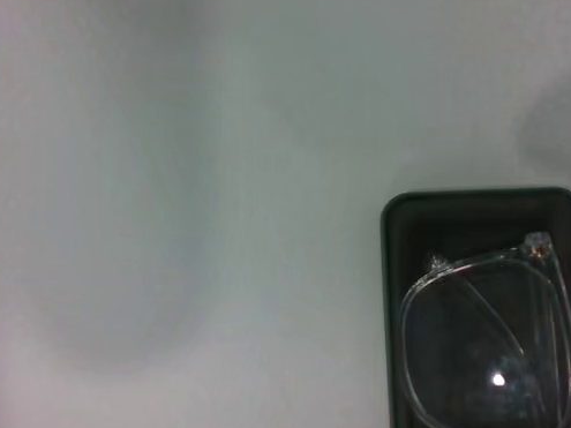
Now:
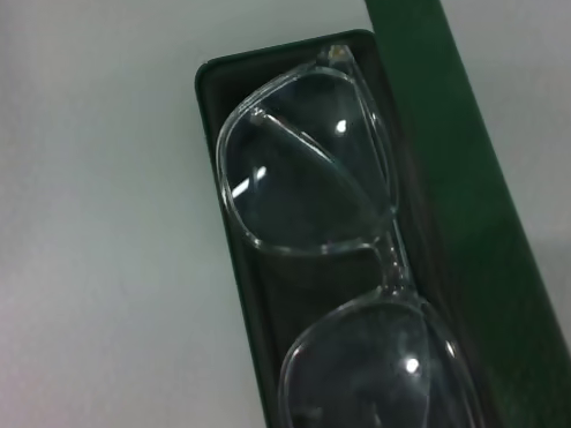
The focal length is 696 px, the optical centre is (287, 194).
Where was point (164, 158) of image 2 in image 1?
[338, 269]
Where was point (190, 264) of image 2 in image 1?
[350, 380]
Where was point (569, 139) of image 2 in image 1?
out of view
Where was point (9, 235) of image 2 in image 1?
[190, 319]
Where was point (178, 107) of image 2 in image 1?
[357, 219]
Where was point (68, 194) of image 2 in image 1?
[246, 288]
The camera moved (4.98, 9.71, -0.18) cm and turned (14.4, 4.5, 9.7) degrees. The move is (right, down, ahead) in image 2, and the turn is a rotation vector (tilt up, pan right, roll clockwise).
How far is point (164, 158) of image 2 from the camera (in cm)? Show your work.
In image 1: (338, 269)
Lens distortion: small
Corrected for the turn = (338, 269) rotated by (-14.4, -4.5, -9.7) degrees = (313, 448)
Shift in y = 448 - 158 = 290 px
Pixels from centre = 448 - 194 = 254 px
Depth = (focal length * move down - pixels from centre * move ahead) / shift = (696 * 9.71 - 254 * (-0.18)) / 290 = (6758.16 - (-45.72)) / 290 = 6803.88 / 290 = 23.5 cm
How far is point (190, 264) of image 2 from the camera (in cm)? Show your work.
In image 1: (350, 380)
Lens distortion: small
Corrected for the turn = (350, 380) rotated by (-14.4, -4.5, -9.7) degrees = (348, 572)
Shift in y = 572 - 264 = 308 px
Pixels from centre = 572 - 194 = 378 px
Depth = (focal length * move down - pixels from centre * move ahead) / shift = (696 * 9.71 - 378 * (-0.18)) / 308 = (6758.16 - (-68.04)) / 308 = 6826.2 / 308 = 22.2 cm
